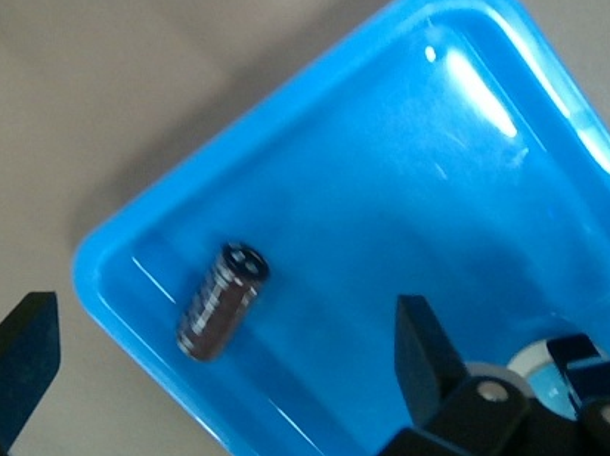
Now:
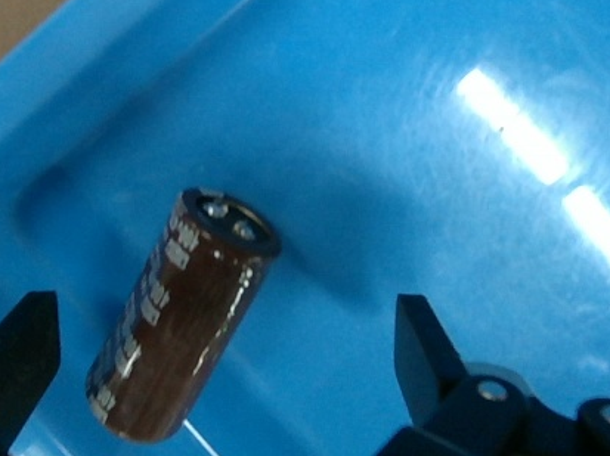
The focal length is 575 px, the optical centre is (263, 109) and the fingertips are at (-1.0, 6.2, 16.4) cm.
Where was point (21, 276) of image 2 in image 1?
[141, 285]
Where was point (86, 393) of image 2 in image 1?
[175, 338]
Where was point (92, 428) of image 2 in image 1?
[178, 355]
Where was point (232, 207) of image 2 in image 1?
[245, 252]
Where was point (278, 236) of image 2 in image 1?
[268, 266]
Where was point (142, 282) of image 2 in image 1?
[203, 290]
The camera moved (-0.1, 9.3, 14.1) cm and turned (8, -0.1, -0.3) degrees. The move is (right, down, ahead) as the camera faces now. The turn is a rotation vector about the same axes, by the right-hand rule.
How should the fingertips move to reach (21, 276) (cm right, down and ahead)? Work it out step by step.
Match in image 1: (141, 285)
Lens distortion: small
With the camera's turn undone = (141, 285) rotated by (-8, 0.1, 0.3) degrees = (134, 377)
Disparity in x = 134 - 21 = 113 px
Pixels from centre = 134 - 263 = -129 px
Depth = (focal length * move right - pixels from centre * move ahead) / disparity = (575 * (-0.1) - (-129) * 14.1) / 113 = (-57.5 - (-1818.9)) / 113 = 1761.4 / 113 = 15.6 cm
Right of the camera = (x - centre x) * depth / focal length = (21 - 263) * 15.6 / 575 = -6.6 cm
Down from the camera = (y - centre y) * depth / focal length = (276 - 109) * 15.6 / 575 = 4.5 cm
From the fingertips = (right, down, depth) - fingertips = (-6.6, 4.5, 15.6) - (-1.0, 6.2, 16.4) = (-5.6, -1.7, -0.8) cm
Is that point where the fingertips would close? no
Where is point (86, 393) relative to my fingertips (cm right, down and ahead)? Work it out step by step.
Match in image 1: (175, 338)
Lens distortion: small
With the camera's turn undone = (175, 338) rotated by (-8, 0.1, 0.3) degrees = (168, 437)
Disparity in x = 168 - 86 = 82 px
Pixels from centre = 168 - 263 = -95 px
Depth = (focal length * move right - pixels from centre * move ahead) / disparity = (575 * (-0.1) - (-95) * 14.1) / 82 = (-57.5 - (-1339.5)) / 82 = 1282 / 82 = 15.6 cm
Right of the camera = (x - centre x) * depth / focal length = (86 - 263) * 15.6 / 575 = -4.8 cm
Down from the camera = (y - centre y) * depth / focal length = (393 - 109) * 15.6 / 575 = 7.7 cm
From the fingertips = (right, down, depth) - fingertips = (-4.8, 7.7, 15.6) - (-1.0, 6.2, 16.4) = (-3.8, 1.5, -0.8) cm
Is that point where the fingertips would close? maybe
